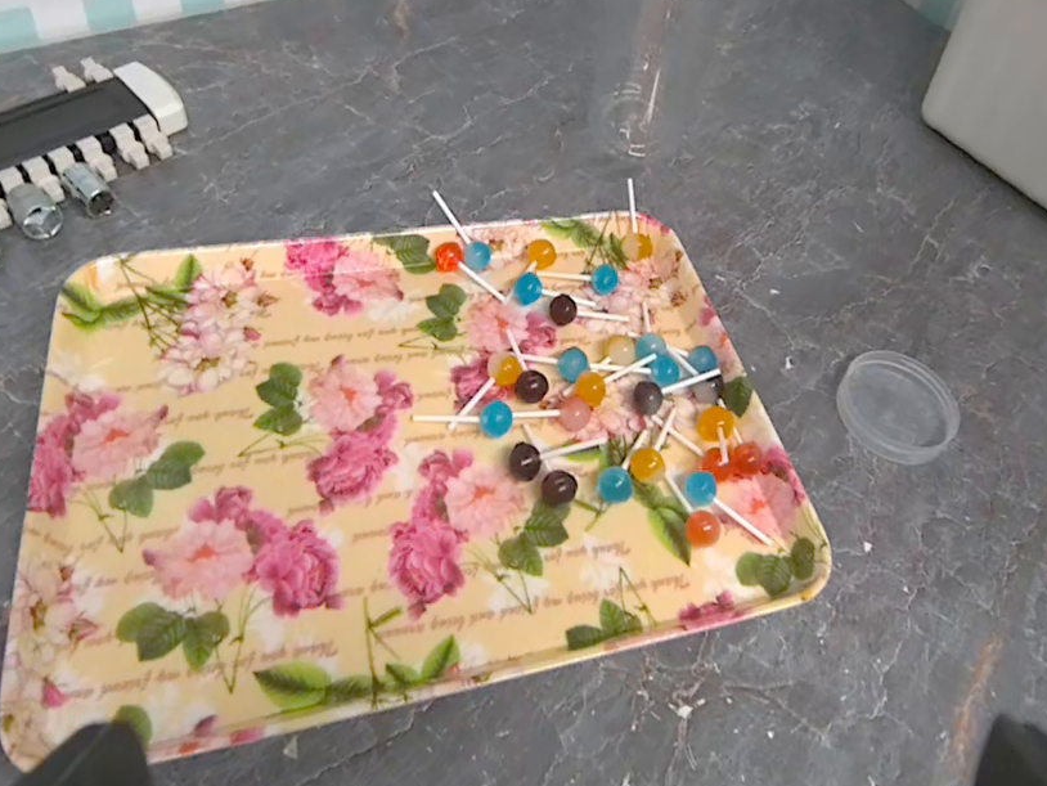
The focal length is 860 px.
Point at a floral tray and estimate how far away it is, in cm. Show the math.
Location: (284, 560)
Endpoints: (26, 516), (785, 454)
Apparent span = sqrt((785 - 26)^2 + (516 - 454)^2) = 762 px
Actual span ≈ 29.9 cm
Depth = focal length * actual span / apparent span = 860 * 29.9 / 762 = 33.7 cm
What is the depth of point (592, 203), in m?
0.495
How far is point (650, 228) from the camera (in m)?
0.465
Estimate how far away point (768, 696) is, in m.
0.318
